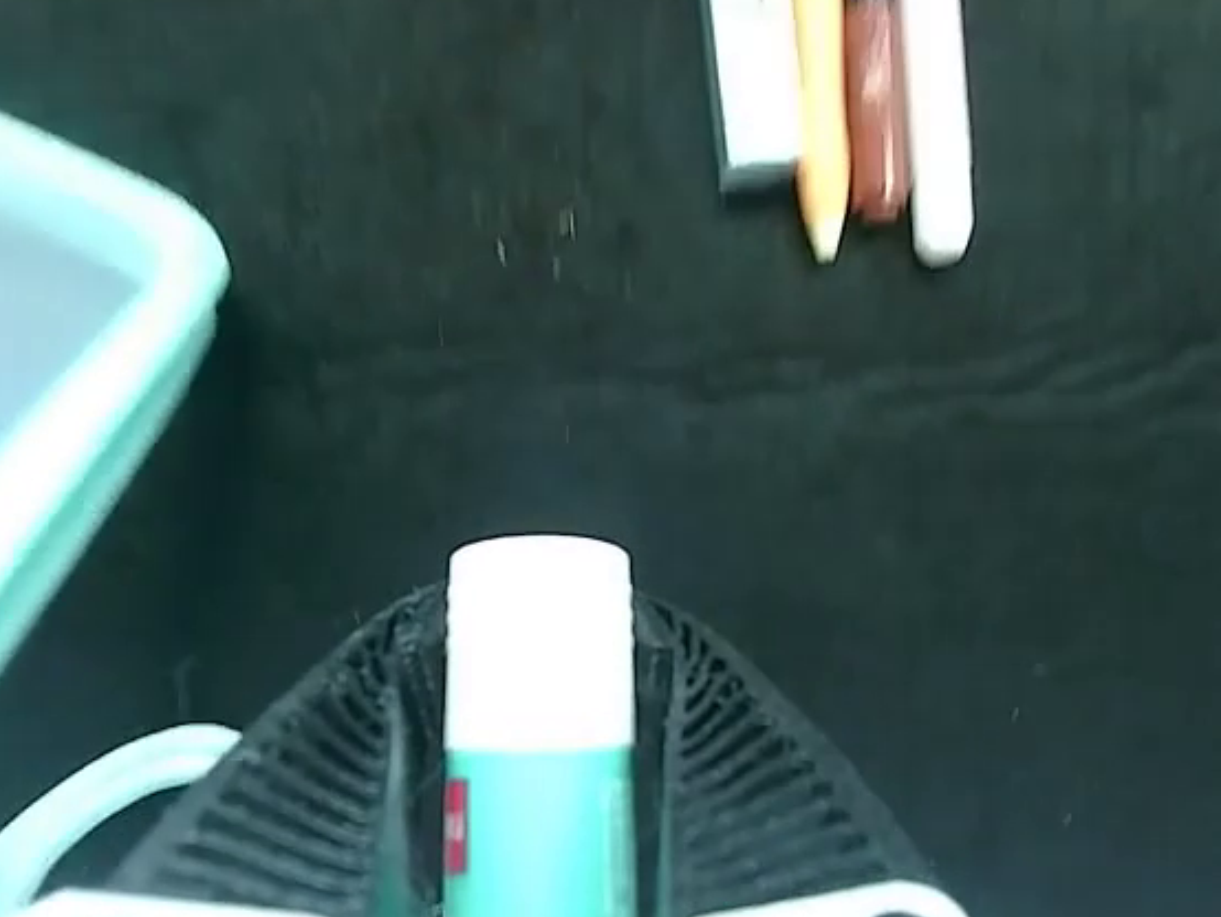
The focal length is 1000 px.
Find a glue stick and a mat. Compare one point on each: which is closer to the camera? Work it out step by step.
Glue stick: at (536, 801), depth ≈ 10.5 cm
Mat: at (1017, 591), depth ≈ 22.9 cm
Depths: 10.5 < 22.9
Closer: glue stick
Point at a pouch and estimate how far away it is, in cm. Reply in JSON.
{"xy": [3, 422], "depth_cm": 23.4}
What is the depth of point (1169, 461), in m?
0.230
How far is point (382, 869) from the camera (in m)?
0.088
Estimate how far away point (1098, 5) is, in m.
0.236
